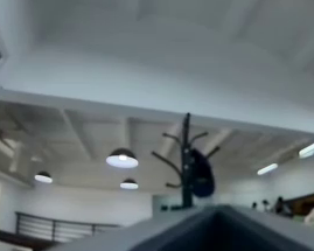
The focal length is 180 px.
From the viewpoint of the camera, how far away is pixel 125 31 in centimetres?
235.4

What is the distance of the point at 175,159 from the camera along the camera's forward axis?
7613 millimetres

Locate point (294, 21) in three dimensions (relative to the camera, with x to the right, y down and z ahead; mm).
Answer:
(2245, -1852, 2105)

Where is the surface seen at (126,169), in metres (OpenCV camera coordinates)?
(-1.283, 1.811, 7.450)

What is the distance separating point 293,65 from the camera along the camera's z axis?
273.5 centimetres

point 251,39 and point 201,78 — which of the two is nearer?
point 201,78

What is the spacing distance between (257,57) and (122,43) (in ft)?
7.454

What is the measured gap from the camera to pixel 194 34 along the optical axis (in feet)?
8.432

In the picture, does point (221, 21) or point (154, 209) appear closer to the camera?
point (221, 21)

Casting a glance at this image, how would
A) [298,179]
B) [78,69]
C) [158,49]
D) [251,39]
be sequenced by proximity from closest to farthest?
1. [78,69]
2. [158,49]
3. [251,39]
4. [298,179]

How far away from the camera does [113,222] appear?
6683 millimetres

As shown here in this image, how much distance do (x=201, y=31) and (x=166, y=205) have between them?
715.7 cm

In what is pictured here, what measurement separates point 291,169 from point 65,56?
27.542 ft

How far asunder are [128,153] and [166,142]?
3.149m

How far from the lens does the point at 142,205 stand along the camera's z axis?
7.097 m

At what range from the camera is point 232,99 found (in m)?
2.099

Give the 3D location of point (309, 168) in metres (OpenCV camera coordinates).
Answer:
(5.969, 1.898, 5.201)

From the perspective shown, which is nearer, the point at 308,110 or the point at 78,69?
the point at 78,69

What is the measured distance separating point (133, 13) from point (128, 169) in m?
6.152

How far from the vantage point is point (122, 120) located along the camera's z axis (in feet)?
16.718

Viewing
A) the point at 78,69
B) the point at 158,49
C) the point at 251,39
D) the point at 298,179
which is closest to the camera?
the point at 78,69

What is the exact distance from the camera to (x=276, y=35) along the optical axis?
244.4 centimetres

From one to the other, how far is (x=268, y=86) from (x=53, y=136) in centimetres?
627.5
